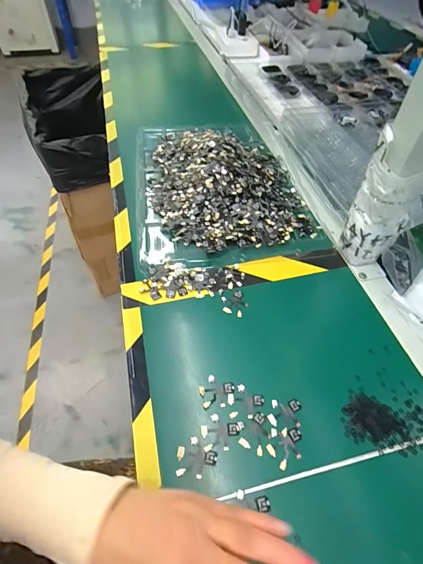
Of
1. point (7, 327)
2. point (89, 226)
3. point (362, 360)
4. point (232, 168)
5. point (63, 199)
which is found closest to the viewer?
point (362, 360)

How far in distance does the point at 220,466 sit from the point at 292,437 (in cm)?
7.2

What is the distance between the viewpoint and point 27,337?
1.24 meters

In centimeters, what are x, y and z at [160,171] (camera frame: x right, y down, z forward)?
(-8.8, -19.2, 56.2)

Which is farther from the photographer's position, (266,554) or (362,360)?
(362,360)

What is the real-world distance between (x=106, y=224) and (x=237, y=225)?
2.471ft

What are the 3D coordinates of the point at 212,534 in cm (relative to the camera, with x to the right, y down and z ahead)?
(0.0, 15.8, 20.2)

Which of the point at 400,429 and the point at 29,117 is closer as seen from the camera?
the point at 400,429

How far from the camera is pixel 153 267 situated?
1.370 feet

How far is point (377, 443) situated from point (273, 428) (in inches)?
3.82

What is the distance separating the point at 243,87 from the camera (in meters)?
0.77

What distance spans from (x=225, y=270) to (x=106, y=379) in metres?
0.87

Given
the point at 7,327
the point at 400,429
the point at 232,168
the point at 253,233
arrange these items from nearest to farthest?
1. the point at 400,429
2. the point at 253,233
3. the point at 232,168
4. the point at 7,327

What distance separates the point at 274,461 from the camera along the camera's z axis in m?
0.29

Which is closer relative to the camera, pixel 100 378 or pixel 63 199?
pixel 63 199

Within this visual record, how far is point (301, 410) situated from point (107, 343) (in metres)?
1.03

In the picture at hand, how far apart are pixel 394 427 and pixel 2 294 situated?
1527 mm

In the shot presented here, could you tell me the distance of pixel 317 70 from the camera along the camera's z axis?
0.86 meters

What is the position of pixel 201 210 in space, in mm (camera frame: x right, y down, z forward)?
(-16, -107, 488)

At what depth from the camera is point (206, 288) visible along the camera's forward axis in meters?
0.41

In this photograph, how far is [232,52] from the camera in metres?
0.97

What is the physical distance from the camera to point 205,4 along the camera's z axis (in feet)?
4.59

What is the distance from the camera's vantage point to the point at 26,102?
107.6 cm
